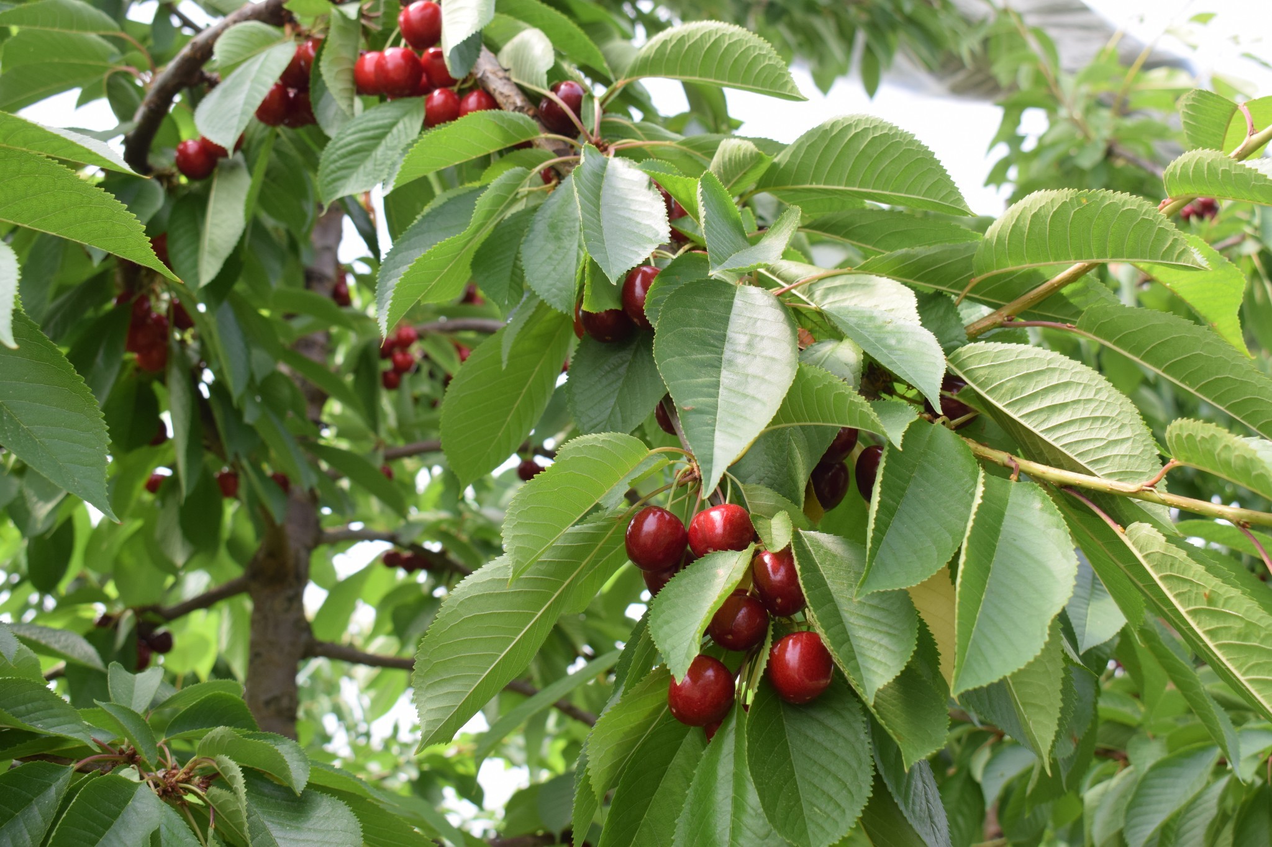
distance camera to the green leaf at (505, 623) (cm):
49
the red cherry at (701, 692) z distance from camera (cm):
46
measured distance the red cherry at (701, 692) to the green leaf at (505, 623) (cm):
8
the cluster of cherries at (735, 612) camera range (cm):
46
